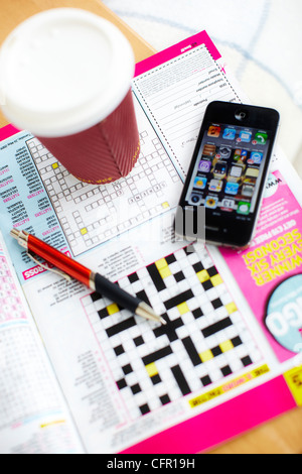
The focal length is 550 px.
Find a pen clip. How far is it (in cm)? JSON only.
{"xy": [48, 268], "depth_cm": 41.1}
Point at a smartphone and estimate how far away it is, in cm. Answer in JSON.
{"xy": [228, 174], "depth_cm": 40.1}
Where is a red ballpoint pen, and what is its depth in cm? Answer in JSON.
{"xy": [85, 275], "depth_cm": 39.6}
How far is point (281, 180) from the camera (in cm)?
41.1
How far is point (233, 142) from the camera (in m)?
0.407
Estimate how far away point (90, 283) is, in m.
0.395
